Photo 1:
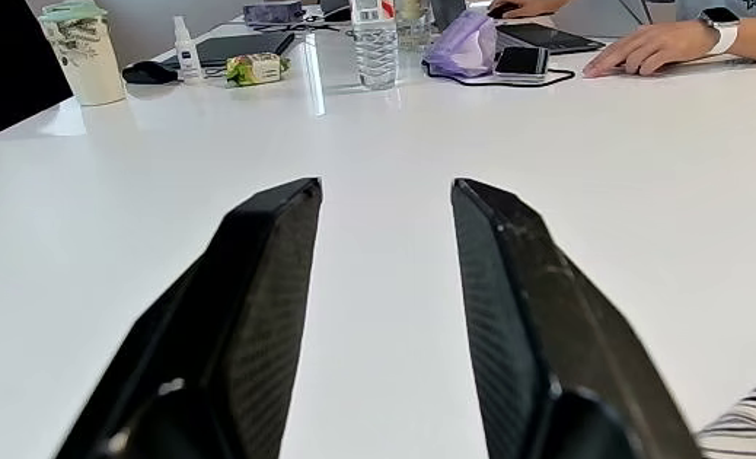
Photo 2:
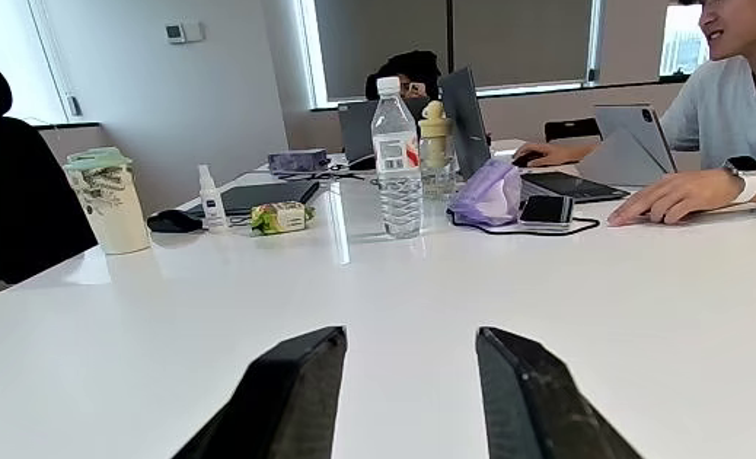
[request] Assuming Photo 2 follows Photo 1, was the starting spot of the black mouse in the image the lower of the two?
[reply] No
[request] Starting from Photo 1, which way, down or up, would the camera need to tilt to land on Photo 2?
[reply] Up
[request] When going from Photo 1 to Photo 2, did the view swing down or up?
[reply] Up
